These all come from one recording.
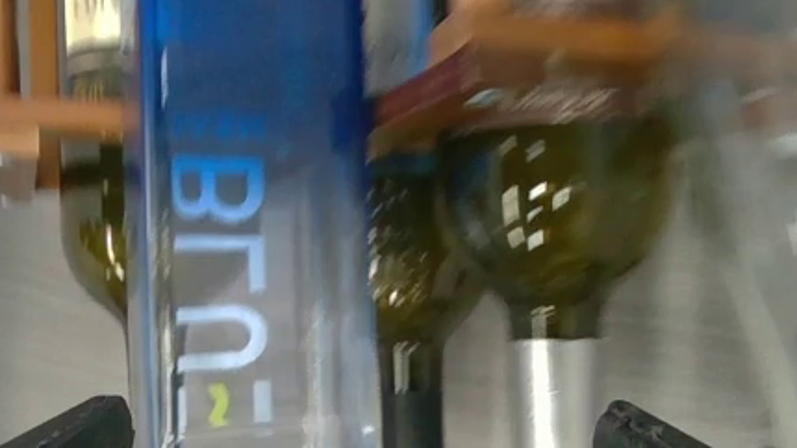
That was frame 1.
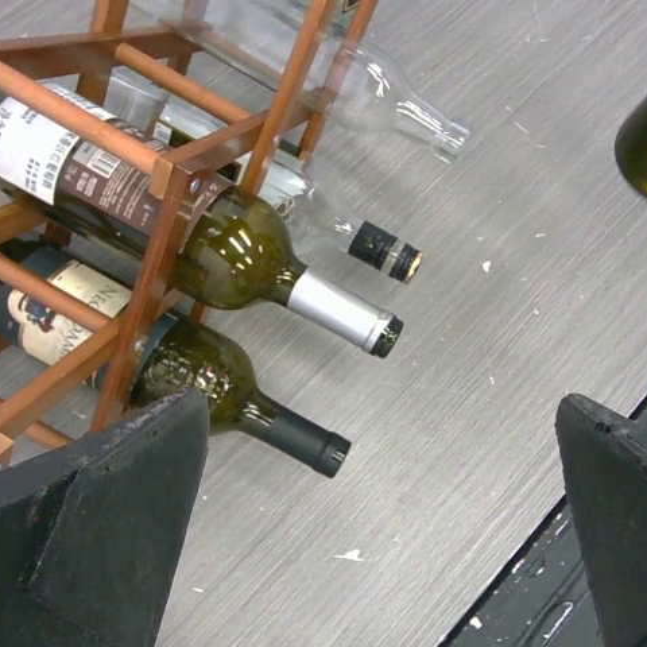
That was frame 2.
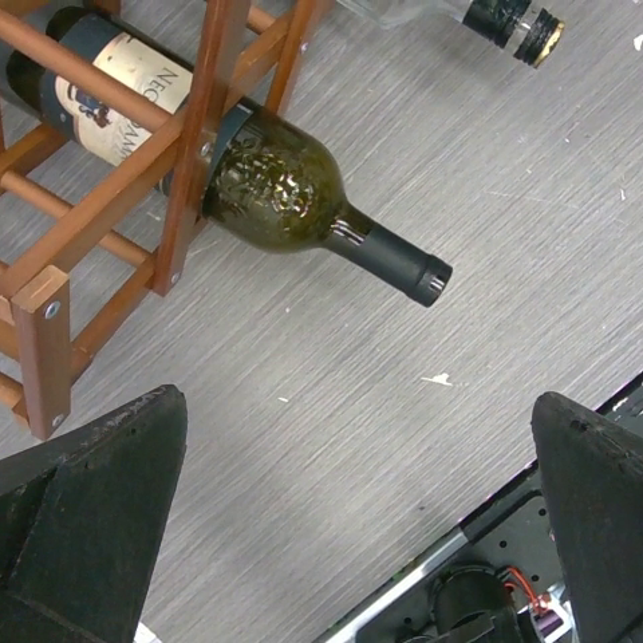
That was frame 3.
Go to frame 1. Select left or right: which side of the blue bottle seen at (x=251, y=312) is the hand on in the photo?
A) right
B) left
A) right
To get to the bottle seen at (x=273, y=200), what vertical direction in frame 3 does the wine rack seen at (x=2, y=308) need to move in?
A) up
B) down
A) up
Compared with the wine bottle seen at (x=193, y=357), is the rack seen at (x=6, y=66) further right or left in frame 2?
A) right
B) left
B) left
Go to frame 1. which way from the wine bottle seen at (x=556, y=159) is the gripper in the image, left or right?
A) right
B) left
B) left
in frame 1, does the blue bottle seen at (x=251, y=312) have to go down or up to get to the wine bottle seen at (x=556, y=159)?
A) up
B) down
A) up
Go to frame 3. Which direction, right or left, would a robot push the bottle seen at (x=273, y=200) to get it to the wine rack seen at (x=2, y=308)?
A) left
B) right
A) left
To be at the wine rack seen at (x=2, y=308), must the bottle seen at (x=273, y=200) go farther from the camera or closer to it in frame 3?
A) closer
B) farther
A) closer
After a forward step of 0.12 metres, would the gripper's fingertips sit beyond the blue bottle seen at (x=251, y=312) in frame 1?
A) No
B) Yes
B) Yes
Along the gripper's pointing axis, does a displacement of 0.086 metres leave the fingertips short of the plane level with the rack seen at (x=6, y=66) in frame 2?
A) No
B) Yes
B) Yes
